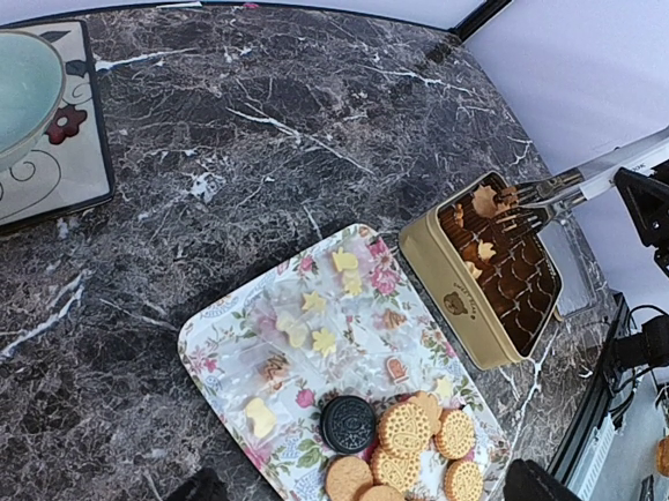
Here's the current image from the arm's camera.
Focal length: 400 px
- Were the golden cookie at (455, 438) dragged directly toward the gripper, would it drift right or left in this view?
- Left
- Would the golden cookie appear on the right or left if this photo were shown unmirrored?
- Right
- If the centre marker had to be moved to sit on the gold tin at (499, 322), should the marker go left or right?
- Right
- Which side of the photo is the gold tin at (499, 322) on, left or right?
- Right
